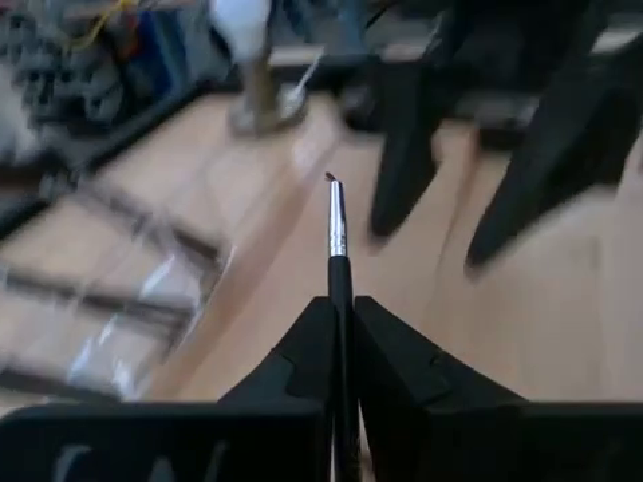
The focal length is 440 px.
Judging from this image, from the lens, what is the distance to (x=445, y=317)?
251 millimetres

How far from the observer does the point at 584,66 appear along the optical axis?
0.158 meters

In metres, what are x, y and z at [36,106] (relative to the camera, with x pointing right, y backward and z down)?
(-1.938, -2.864, -0.916)

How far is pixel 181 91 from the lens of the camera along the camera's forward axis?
1.956 ft

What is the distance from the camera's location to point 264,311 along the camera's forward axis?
277 mm

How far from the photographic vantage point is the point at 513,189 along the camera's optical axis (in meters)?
0.157

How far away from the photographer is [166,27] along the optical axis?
8.065 ft

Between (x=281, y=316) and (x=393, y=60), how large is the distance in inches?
6.26

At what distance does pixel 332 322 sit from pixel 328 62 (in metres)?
0.543

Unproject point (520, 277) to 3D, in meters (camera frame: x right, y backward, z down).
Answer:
(0.119, -0.265, 0.022)

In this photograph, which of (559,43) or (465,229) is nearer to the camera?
(559,43)

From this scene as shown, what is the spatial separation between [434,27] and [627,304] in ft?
0.587

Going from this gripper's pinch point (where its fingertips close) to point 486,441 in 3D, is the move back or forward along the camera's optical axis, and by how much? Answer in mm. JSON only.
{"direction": "back", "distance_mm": 67}

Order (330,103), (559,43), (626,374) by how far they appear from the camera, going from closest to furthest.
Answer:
(559,43) → (626,374) → (330,103)

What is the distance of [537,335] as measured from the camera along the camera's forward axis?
9.15 inches

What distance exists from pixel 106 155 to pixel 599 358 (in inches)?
19.50

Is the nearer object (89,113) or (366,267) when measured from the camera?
(366,267)

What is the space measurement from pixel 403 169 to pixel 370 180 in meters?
0.194

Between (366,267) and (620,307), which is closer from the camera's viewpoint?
(620,307)

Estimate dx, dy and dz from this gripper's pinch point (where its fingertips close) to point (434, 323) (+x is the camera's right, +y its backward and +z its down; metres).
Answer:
(0.058, -0.139, 0.027)

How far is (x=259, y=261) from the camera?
0.316m

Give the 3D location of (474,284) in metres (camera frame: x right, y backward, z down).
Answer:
(0.093, -0.266, 0.027)

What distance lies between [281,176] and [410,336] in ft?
1.110

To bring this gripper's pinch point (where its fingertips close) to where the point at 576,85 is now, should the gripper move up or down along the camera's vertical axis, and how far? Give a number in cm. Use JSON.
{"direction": "up", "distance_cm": 7.5}

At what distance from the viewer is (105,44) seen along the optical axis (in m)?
2.516

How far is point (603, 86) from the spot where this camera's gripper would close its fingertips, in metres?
0.127

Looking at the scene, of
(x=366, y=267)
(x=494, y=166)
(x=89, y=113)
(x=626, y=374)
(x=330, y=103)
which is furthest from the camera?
(x=89, y=113)
